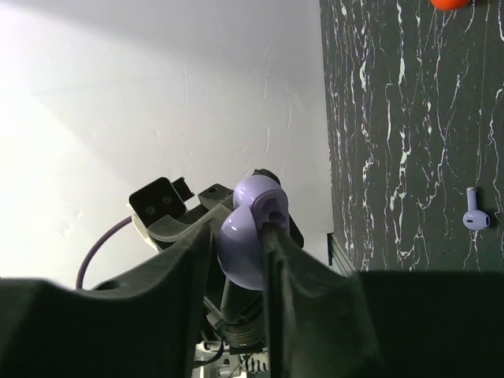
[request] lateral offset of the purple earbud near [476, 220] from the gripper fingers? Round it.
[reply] 18 cm right
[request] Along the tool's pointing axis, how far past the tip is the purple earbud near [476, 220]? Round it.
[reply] 4 cm
